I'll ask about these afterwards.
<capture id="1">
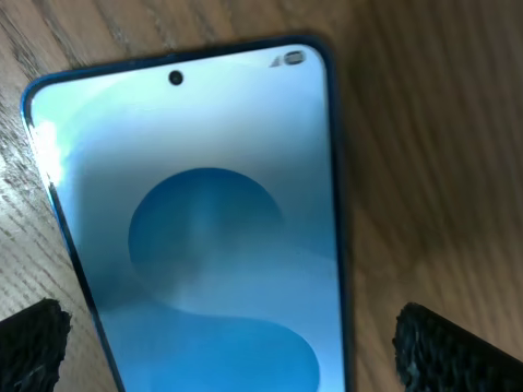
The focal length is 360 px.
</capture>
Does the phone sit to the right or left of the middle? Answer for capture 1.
left
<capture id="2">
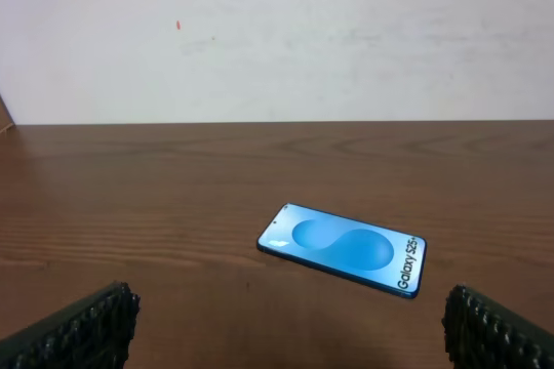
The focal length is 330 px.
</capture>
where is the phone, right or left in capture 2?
right
